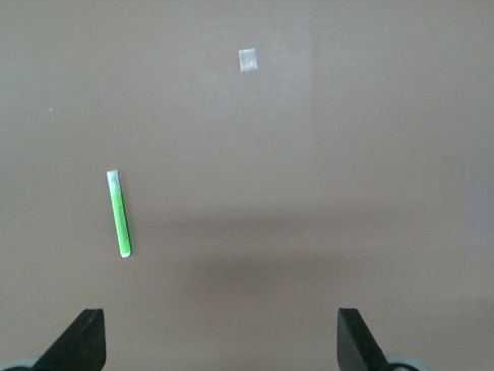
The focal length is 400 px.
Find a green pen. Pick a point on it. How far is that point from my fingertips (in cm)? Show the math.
Where the fingertips would meet: pixel (222, 316), depth ~ 16.4 cm
Green pen: pixel (114, 179), depth ~ 59.1 cm
Ahead = object depth - fingertip depth = 59.1 - 16.4 = 42.7 cm
Right of the fingertips ~ -18.9 cm
Down from the fingertips ~ -4.5 cm
Distance = sqrt(ahead**2 + right**2 + down**2) = sqrt(42.7**2 + (-18.9)**2 + (-4.5)**2) = 46.9 cm
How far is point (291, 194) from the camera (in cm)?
58.2
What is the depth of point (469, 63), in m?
0.548
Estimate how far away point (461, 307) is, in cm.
58.4
